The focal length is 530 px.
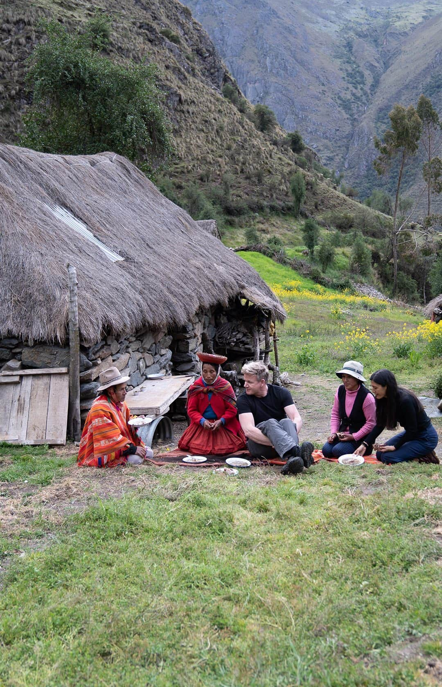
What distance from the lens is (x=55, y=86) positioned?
17.8m

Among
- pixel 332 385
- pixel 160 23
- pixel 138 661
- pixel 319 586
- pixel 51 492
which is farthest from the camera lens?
pixel 160 23

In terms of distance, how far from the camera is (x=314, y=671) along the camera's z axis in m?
2.14

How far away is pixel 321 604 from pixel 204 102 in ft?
152

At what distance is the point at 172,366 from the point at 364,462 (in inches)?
190

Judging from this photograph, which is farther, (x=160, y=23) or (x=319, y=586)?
(x=160, y=23)

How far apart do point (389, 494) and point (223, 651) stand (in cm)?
197

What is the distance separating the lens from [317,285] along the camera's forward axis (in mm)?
27938

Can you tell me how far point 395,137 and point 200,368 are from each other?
29463 mm

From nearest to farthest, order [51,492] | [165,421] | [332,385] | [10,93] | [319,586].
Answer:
[319,586] < [51,492] < [165,421] < [332,385] < [10,93]

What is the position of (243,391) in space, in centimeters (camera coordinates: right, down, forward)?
(46, 97, 1068)

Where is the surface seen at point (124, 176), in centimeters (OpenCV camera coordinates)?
(-200, -345, 1087)

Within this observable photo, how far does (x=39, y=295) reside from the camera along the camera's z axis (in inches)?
232

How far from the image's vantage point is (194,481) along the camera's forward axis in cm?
432

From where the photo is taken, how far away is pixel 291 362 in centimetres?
1398

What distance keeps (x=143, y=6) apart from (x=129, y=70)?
113 feet

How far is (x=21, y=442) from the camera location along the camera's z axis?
570 cm

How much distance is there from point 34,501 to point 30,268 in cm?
299

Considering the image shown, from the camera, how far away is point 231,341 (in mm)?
11398

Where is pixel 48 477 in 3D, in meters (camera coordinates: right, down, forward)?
(-1.49, 1.16, 4.55)

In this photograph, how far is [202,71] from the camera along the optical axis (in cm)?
4906

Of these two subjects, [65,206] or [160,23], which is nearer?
[65,206]
